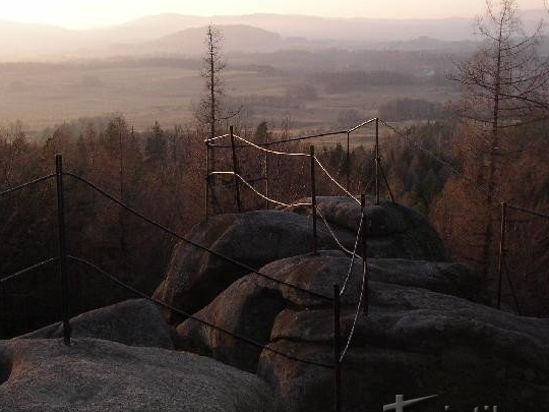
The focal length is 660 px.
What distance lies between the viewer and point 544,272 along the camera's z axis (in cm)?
3552

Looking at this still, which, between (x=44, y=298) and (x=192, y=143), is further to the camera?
(x=192, y=143)

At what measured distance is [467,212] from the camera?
33246mm

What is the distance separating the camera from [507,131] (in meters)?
29.3

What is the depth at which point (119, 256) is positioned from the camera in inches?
1353

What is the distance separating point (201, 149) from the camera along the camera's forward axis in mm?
37373

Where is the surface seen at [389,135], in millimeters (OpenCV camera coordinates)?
(12672, -7703, 72964)

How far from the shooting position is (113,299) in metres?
29.2

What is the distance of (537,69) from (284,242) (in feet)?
20.5

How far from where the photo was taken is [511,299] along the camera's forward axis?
3133 cm

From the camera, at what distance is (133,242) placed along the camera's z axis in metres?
35.5

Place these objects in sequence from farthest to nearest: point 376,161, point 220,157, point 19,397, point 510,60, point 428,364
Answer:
point 220,157
point 510,60
point 376,161
point 428,364
point 19,397

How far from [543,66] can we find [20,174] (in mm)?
25694

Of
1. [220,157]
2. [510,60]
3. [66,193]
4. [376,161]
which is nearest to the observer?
[376,161]

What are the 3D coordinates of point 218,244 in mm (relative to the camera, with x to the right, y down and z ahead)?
(-1219, 835, 14237)

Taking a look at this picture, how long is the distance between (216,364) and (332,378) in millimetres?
2523

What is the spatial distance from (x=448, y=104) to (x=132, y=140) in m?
32.9

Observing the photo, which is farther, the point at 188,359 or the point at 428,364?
the point at 428,364

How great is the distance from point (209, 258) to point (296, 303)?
13.9 feet

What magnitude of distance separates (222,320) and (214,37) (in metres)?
24.1

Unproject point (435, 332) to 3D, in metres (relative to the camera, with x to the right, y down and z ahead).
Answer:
(2.15, 1.68, 8.81)

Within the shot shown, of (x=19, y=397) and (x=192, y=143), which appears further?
(x=192, y=143)

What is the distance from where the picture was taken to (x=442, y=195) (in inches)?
1840
